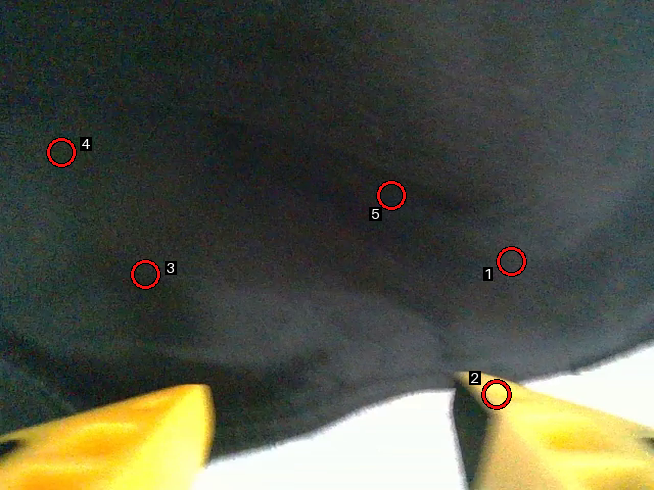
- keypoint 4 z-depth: 9 cm
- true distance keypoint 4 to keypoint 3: 3 cm
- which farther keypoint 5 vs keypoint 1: keypoint 1
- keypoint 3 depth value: 10 cm
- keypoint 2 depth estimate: 8 cm
